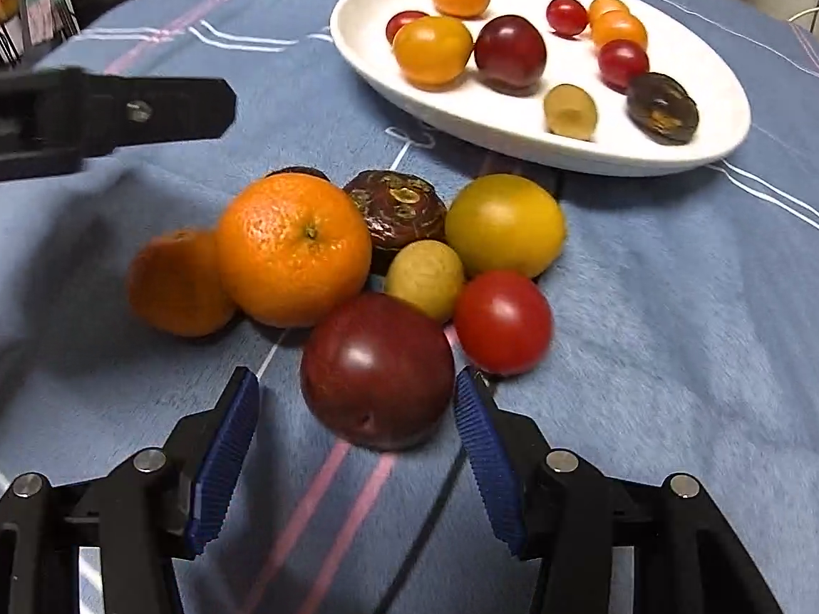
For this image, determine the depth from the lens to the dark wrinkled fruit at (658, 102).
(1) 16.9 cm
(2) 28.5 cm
1
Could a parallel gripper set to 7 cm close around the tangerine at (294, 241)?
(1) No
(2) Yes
2
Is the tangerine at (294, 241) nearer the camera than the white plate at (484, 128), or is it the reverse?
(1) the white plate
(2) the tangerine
2
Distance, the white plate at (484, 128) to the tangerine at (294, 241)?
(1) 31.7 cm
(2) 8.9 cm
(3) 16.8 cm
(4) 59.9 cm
2
